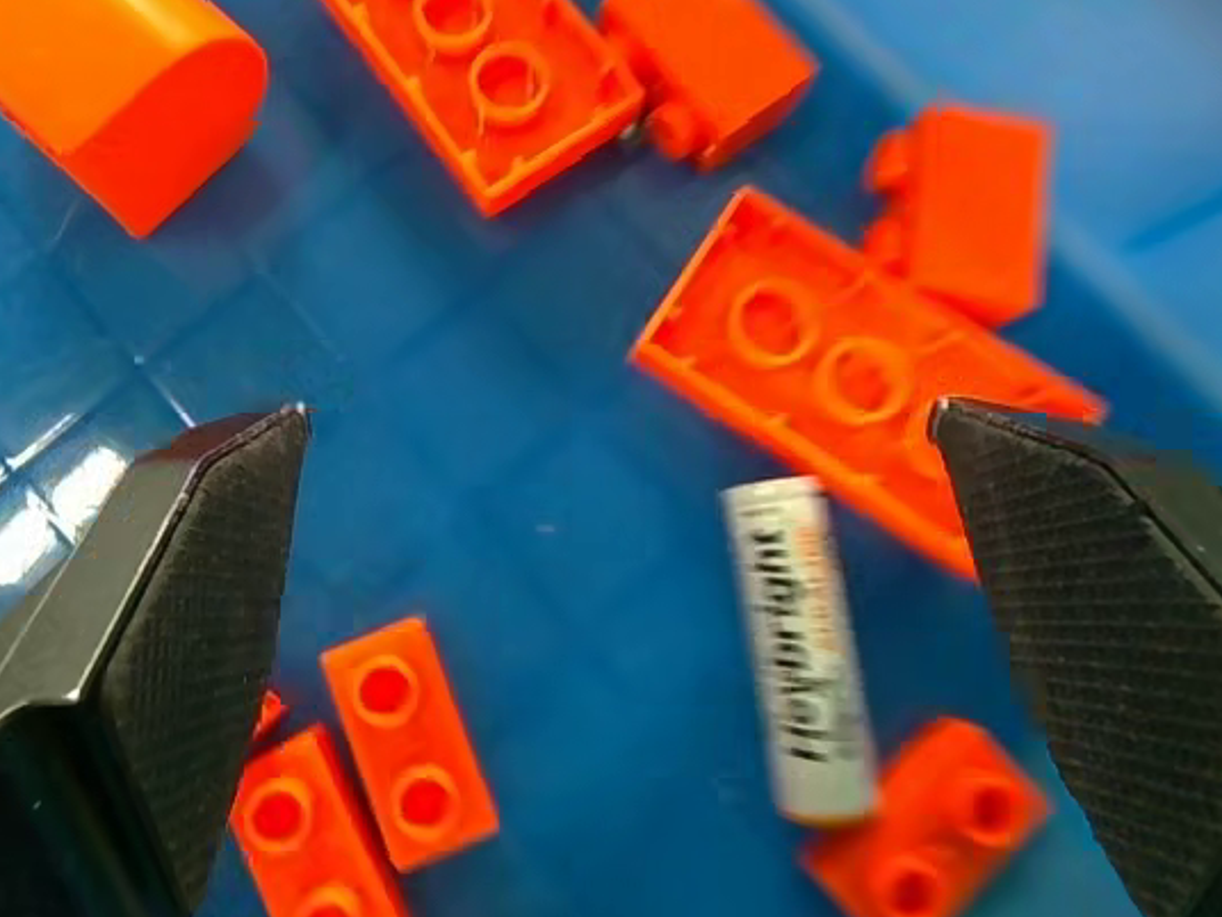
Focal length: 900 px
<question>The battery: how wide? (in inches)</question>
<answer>0.5 inches</answer>
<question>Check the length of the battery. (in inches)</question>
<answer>About 1.8 inches.</answer>
